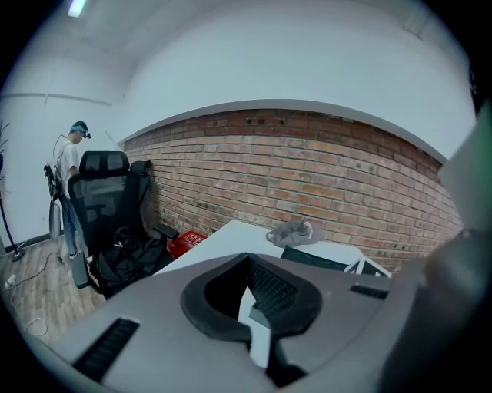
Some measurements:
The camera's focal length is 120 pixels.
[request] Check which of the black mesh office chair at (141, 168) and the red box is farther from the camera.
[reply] The black mesh office chair.
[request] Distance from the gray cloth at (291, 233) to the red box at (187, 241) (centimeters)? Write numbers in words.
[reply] Seventy-three centimetres.
